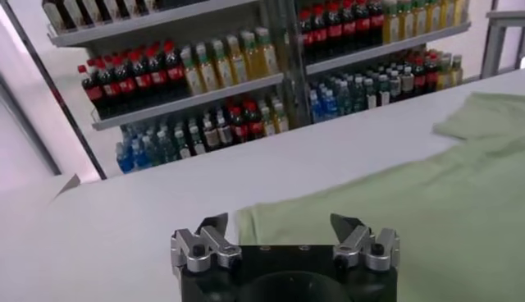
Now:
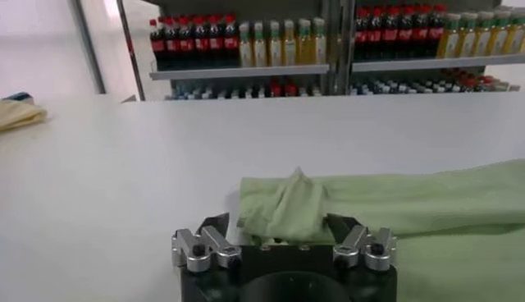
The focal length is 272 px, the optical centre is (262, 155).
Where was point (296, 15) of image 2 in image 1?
[236, 27]
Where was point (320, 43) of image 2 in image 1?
[269, 54]
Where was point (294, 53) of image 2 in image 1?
[245, 69]
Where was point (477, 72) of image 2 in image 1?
[421, 48]
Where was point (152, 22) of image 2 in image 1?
[81, 69]
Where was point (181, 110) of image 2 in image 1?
[139, 190]
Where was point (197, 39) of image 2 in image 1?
[137, 77]
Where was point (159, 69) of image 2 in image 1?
[102, 117]
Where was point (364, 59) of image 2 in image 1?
[316, 59]
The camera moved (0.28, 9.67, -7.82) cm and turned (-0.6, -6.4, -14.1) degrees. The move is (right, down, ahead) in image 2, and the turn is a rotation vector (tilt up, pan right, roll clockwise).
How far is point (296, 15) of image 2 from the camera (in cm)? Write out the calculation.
Same point in image 1: (236, 27)
Lens distortion: small
Without the rotation = (236, 27) rotated by (0.6, 6.4, 14.1) degrees = (299, 24)
Parallax in y = 24 - 15 = 9 px, too small to triangulate
Estimated depth: about 150.4 cm
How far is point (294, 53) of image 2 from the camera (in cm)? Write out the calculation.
Same point in image 1: (245, 69)
Lens distortion: small
Without the rotation = (245, 69) rotated by (0.6, 6.4, 14.1) degrees = (297, 68)
Parallax in y = 68 - 53 = 15 px
Pixels from centre = 68 - 155 = -87 px
Depth = (focal length * move down - pixels from centre * move ahead) / parallax = (272 * 9.67 - (-87) * (-7.82)) / 15 = (2630.24 - 680.34) / 15 = 1949.9 / 15 = 130.0 cm
